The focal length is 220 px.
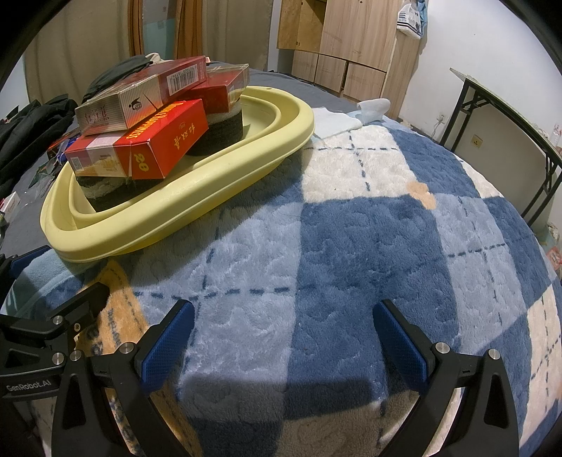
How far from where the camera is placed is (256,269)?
151 mm

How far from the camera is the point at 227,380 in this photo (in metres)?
0.106

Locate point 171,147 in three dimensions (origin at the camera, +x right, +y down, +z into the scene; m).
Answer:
(-0.084, -0.068, 0.141)

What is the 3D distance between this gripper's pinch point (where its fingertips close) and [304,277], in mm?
26

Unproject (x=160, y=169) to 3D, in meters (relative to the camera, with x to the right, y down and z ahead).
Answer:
(-0.087, -0.048, 0.133)

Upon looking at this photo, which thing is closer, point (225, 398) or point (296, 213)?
point (225, 398)

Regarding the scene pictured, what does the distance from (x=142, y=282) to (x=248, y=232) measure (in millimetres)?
93

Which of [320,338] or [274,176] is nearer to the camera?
[320,338]

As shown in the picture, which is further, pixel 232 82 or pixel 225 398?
pixel 232 82

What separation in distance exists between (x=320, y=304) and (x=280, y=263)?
41 mm

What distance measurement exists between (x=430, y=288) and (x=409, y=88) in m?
2.060

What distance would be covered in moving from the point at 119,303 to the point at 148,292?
0.028m

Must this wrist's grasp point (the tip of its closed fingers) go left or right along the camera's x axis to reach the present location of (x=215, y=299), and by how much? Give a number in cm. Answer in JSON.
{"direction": "left", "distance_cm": 4.6}

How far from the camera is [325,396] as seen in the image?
0.101 meters

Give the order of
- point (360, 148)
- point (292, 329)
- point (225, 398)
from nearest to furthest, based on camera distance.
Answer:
point (225, 398) → point (292, 329) → point (360, 148)

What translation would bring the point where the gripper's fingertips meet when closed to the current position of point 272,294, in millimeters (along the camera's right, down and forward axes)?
(-8, 1, 12)

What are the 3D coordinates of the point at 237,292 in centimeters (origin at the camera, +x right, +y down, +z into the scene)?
(-3.0, 3.7, 14.1)

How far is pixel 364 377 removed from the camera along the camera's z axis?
0.107 meters

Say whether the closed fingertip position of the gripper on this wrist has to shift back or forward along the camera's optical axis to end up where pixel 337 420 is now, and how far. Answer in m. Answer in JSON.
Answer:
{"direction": "back", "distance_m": 0.039}

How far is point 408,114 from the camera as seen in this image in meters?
1.510

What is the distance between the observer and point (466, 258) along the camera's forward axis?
156 millimetres

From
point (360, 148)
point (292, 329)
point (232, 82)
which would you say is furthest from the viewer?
point (360, 148)

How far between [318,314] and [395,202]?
13.7cm

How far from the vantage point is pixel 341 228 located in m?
0.175

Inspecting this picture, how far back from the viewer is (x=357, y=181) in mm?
211

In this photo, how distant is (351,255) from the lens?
16.1 centimetres

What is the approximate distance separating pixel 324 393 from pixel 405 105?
2.176m
